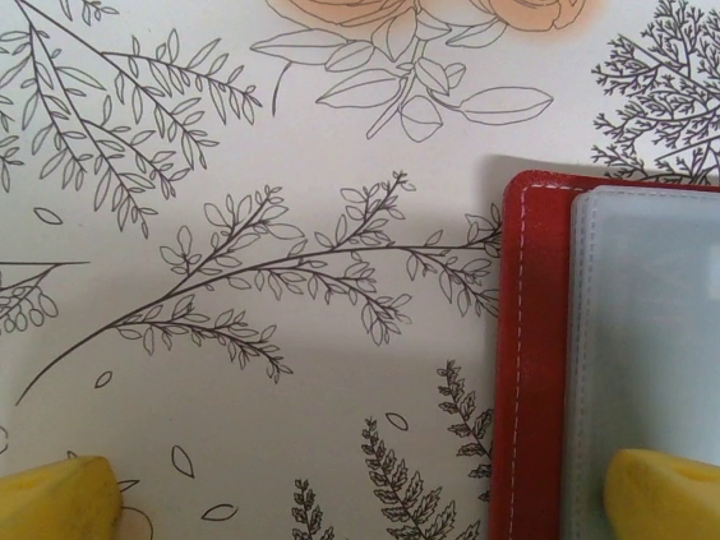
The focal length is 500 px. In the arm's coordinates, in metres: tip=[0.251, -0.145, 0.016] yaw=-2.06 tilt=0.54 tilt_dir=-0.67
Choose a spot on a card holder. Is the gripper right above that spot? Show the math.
Card holder: pixel (660, 287)
Going straight down, the gripper lands at: (355, 468)
Offset right in the image ≈ 0.059 m
Offset up in the image ≈ 0.035 m
Image right, in the arm's axes = (cos(yaw), sin(yaw)) = (cos(-2.06), sin(-2.06)) = (-0.470, -0.883)
Image up, in the arm's axes = (-sin(yaw), cos(yaw)) = (0.883, -0.470)
Move = offset right × image right + offset up × image up = 0.059 × (-0.470, -0.883) + 0.035 × (0.883, -0.470) = (0.003, -0.069) m
Target = tip + move = (0.251, -0.145) + (0.003, -0.069) = (0.254, -0.214) m
Distance to move = √(0.003² + (-0.069)²) = 0.069 m
Lined up (within 0.02 m)? 0.069 ≥ 0.02, so no
